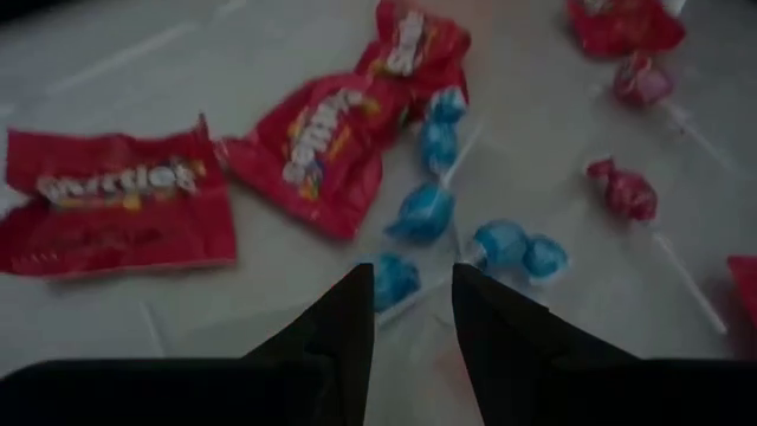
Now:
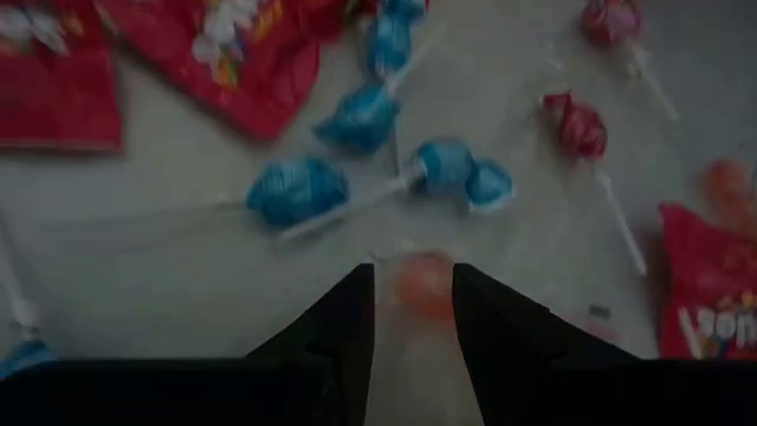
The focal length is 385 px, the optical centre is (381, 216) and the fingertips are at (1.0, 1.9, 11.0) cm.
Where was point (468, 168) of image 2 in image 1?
[523, 245]
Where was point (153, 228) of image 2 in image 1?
[264, 326]
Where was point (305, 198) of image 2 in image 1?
[384, 288]
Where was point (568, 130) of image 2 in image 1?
[616, 196]
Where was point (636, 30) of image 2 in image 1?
[670, 91]
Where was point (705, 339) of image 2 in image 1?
out of view
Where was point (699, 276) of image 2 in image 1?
out of view
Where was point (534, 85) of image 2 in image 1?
[577, 158]
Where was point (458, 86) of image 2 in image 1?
[505, 170]
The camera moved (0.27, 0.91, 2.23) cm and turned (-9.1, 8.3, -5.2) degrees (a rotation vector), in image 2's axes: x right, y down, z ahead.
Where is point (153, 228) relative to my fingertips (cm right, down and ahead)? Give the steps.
Match in image 1: (264, 326)
Lens distortion: small
Without the rotation = (264, 326) rotated by (9.1, -8.3, 5.2) degrees = (197, 253)
Shift in x = 197 - 153 = 44 px
Pixels from centre = 197 - 381 = -184 px
Depth = (focal length * move right - pixels from centre * move ahead) / shift = (385 * 0.27 - (-184) * 2.23) / 44 = (103.95 - (-410.32)) / 44 = 514.27 / 44 = 11.7 cm
Right of the camera = (x - centre x) * depth / focal length = (153 - 381) * 11.7 / 385 = -6.9 cm
Down from the camera = (y - centre y) * depth / focal length = (228 - 216) * 11.7 / 385 = 0.4 cm
Offset = (right, down, depth) - fingertips = (-6.9, 0.4, 11.7) - (1.0, 1.9, 11.0) = (-7.9, -1.5, 0.7) cm
Between the fingers? no
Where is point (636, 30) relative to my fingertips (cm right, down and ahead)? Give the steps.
Match in image 1: (670, 91)
Lens distortion: small, but the shift is too small to rely on once the turn is undone
Estimated depth ≈ 21.4 cm
Right of the camera ≈ 14.5 cm
Down from the camera ≈ -10.5 cm
Offset = (right, down, depth) - fingertips = (14.5, -10.5, 21.4) - (1.0, 1.9, 11.0) = (13.5, -12.4, 10.4) cm
Between the fingers? no
